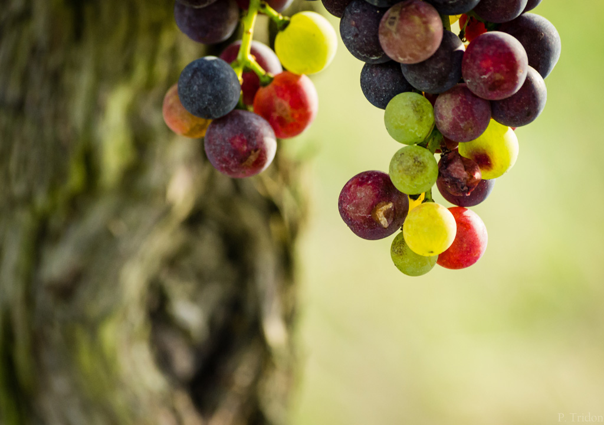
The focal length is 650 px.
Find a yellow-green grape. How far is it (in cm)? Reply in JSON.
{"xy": [306, 43], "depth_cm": 15.5}
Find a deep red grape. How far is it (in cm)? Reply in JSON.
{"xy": [373, 205], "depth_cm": 12.8}
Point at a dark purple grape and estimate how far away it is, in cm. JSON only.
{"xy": [240, 144], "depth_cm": 14.3}
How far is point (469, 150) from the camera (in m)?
0.134
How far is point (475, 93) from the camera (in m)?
0.124
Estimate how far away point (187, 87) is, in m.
0.142
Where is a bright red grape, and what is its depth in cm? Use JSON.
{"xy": [287, 104], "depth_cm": 15.7}
